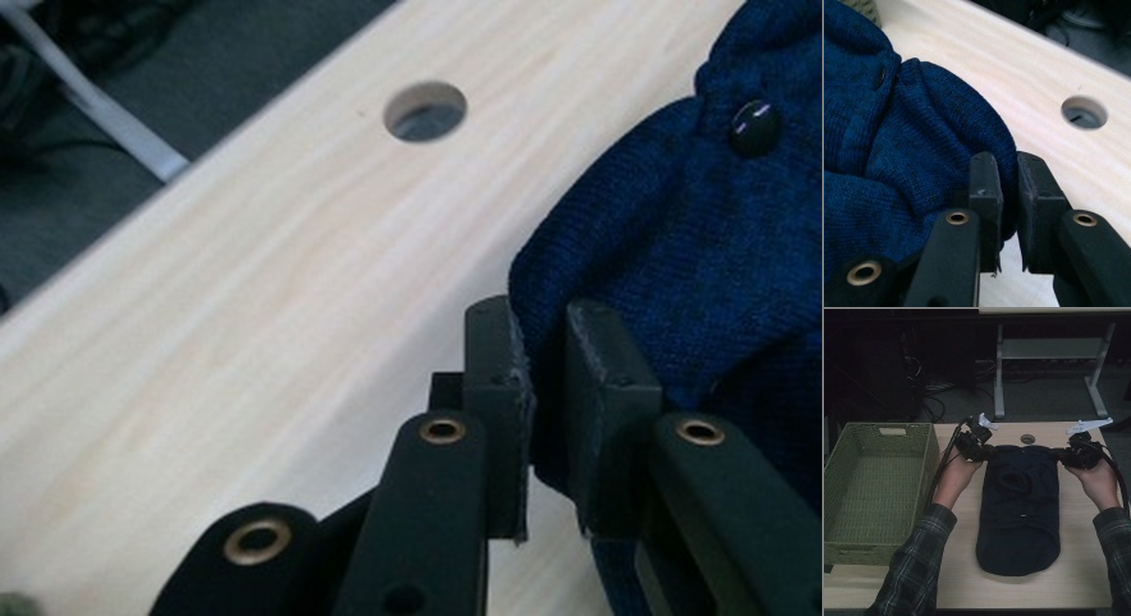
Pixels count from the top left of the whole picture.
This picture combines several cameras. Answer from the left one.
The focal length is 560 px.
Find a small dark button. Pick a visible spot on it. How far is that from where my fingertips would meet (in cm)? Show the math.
Where the fingertips would meet: at (535, 345), depth ~ 11.4 cm
Small dark button: at (756, 124), depth ~ 11.8 cm
Forward = object depth - fingertip depth = 11.8 - 11.4 = 0.4 cm
Right of the fingertips ~ 4.8 cm
Down from the fingertips ~ -4.7 cm
Total distance = sqrt(forward**2 + right**2 + down**2) = sqrt(0.4**2 + 4.8**2 + (-4.7)**2) = 6.7 cm
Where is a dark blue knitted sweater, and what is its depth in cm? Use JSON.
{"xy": [817, 296], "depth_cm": 10.2}
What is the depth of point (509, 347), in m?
0.087
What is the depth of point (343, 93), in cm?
34.7
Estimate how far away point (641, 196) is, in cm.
10.4
